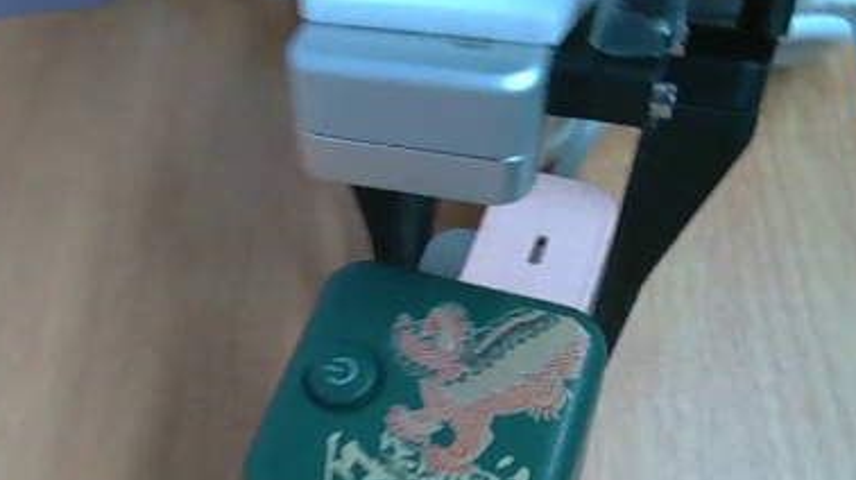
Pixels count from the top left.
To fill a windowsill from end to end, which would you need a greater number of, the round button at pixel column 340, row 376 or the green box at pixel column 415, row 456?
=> the round button
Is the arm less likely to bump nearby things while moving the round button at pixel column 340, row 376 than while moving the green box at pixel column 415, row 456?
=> yes
